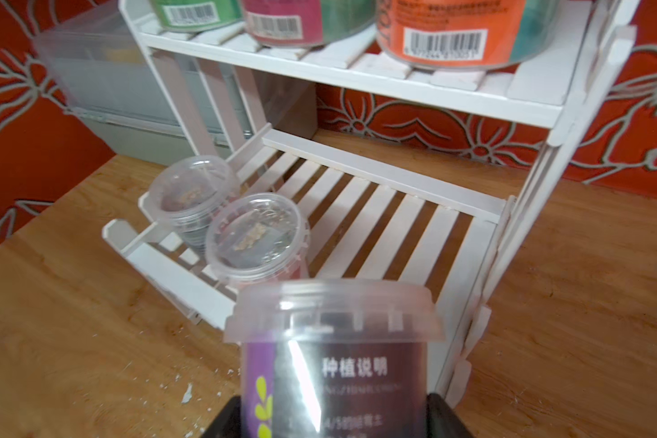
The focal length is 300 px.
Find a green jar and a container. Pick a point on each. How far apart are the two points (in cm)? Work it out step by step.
Green jar: at (195, 2), depth ≈ 18.6 cm
Container: at (333, 338), depth ≈ 6.9 cm
Gap across the image ≈ 17.8 cm
Depth gap = 18.6 − 6.9 = 11.7 cm
Distance = √(gap across the image² + depth gap²) = √(17.8² + 11.7²) = 21.3 cm
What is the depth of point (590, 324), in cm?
33.4
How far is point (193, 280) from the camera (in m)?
0.254
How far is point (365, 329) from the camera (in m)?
0.071
